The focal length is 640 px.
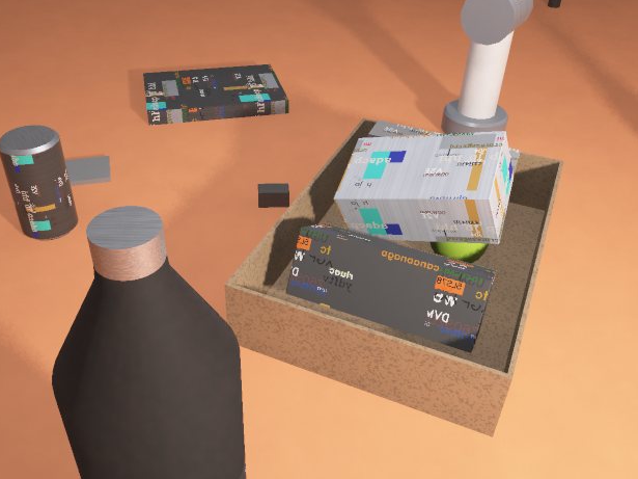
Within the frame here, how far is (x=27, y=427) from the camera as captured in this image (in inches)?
21.15

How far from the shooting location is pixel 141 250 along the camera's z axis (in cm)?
24.6

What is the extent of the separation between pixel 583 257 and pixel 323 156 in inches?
14.79

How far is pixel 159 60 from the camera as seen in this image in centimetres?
119.9

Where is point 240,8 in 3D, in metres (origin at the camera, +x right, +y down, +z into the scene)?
(-0.181, -0.529, 1.461)

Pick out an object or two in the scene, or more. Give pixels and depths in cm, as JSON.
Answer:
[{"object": "tile", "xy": [88, 170], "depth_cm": 86.1}, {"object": "bottle", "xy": [149, 377], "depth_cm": 26.3}, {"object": "box", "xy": [428, 187], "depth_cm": 64.4}, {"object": "block", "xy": [273, 195], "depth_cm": 80.8}]

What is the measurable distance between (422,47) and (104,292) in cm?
115.9

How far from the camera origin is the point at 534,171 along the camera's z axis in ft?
2.66

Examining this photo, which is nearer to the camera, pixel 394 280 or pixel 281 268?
pixel 394 280

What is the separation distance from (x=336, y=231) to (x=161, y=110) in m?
0.46

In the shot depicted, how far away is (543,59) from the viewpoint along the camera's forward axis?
49.85 inches

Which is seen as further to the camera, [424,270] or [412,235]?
[412,235]

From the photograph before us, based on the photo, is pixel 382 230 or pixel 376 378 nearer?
pixel 376 378

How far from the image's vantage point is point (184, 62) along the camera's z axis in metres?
1.19

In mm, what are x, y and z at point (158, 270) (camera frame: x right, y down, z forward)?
(-66, 13, 258)

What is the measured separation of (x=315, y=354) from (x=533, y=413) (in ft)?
0.66

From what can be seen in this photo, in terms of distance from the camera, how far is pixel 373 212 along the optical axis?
67.7 cm

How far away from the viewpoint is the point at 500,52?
909mm
